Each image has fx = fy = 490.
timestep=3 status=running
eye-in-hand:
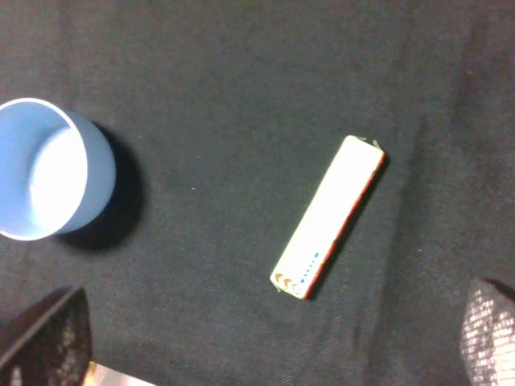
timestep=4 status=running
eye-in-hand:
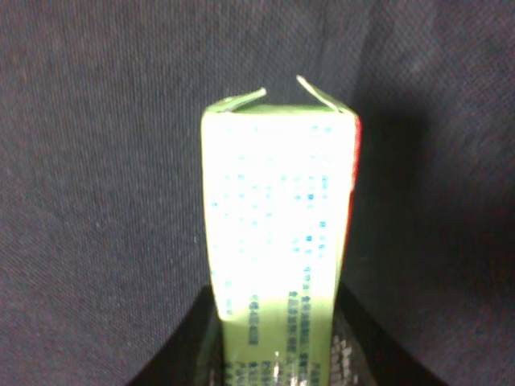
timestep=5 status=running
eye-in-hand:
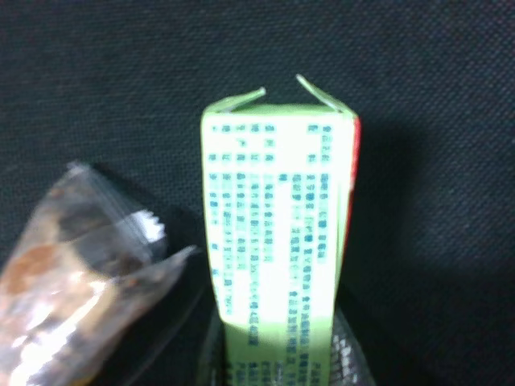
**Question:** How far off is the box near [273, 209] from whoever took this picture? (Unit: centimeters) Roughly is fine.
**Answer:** 9 cm

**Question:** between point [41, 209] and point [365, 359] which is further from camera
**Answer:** Point [41, 209]

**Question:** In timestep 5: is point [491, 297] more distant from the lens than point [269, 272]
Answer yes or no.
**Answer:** Yes

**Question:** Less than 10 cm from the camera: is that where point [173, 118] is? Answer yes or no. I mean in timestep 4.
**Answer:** No

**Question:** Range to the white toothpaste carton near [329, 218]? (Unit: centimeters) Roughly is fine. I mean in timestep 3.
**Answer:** 36 cm

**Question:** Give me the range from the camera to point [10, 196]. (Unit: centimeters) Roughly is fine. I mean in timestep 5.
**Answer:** 16 cm

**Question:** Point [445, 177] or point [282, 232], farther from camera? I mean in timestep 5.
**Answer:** Point [445, 177]

